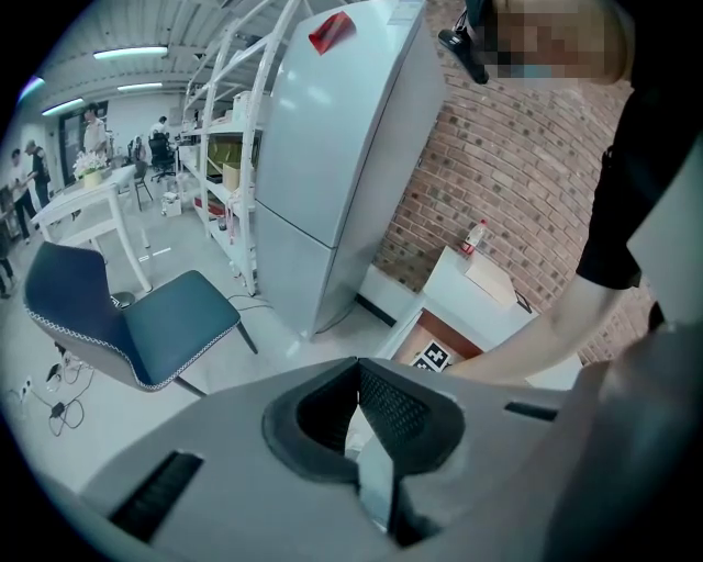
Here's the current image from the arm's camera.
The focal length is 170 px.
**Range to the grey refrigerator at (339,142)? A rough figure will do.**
Looking through the camera, the grey refrigerator at (339,142) is about 0.39 m away.

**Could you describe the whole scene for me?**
A wide, curved view looks past a grey gripper with black jaws into a bright indoor space with strip lights on the ceiling. A tall pale refrigerator stands between white metal shelves and a brick-patterned wall, with a dark blue-green chair to the left and a person in black short sleeves reaching toward an open drawer on the right. Farther back on the left, several people stand or sit near a white table with flowers on it.

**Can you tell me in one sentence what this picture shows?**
A fisheye view over a grey gripper shows a tall refrigerator, a dark blue-green chair, white shelving and a person reaching toward an open drawer beside a brick-patterned wall.

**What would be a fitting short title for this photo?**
Gripper's view of a workshop room

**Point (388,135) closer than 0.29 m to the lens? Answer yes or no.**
no

